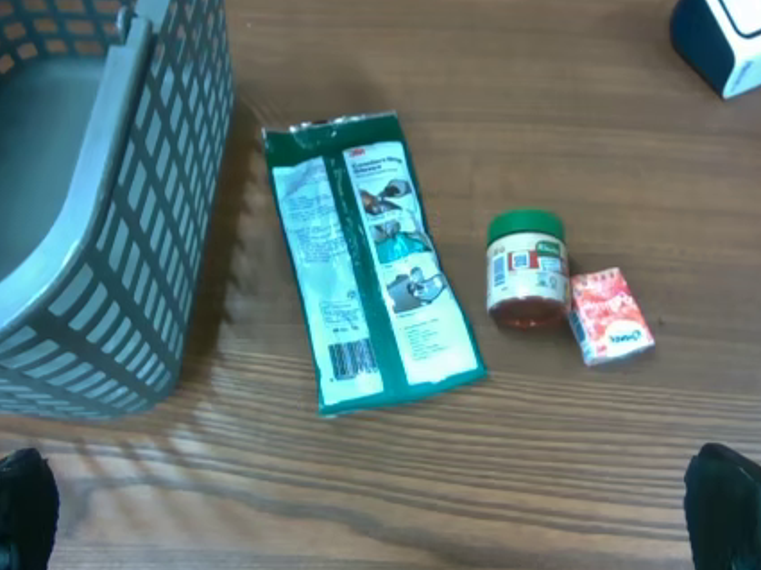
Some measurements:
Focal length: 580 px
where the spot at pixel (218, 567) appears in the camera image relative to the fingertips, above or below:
below
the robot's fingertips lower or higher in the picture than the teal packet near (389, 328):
lower
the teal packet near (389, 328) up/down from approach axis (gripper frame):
down: 18 cm
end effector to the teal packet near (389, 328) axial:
35 cm
